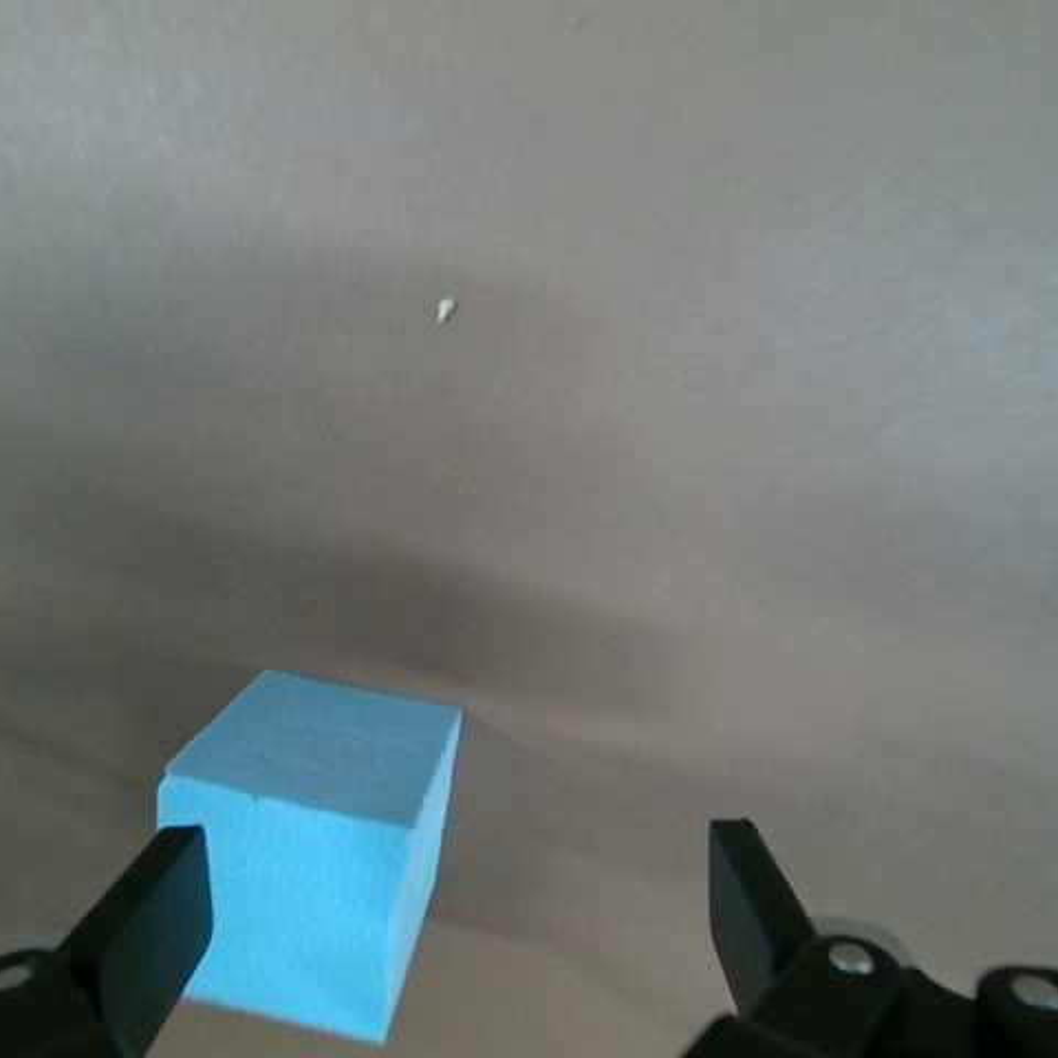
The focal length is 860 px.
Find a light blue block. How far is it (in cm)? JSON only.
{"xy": [318, 783], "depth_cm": 18.8}
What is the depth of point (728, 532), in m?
0.220
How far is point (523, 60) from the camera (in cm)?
19.9
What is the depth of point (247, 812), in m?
0.179
